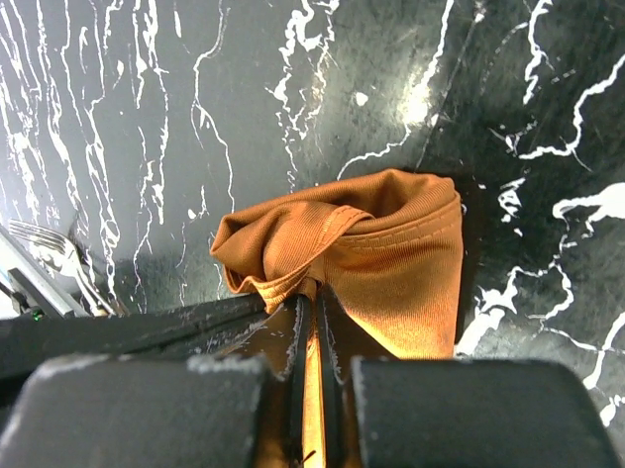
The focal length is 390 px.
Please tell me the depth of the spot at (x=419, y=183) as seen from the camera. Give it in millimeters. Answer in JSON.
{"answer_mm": 126}
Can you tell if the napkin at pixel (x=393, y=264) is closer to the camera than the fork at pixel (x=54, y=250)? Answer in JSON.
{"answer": true}
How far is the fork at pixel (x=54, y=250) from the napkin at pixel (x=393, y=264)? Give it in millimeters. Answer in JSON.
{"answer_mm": 352}
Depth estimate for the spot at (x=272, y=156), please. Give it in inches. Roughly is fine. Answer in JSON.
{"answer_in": 7}
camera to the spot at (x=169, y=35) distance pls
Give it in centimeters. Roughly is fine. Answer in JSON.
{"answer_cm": 18}
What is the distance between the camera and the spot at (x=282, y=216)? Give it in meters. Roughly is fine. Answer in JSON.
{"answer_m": 0.13}
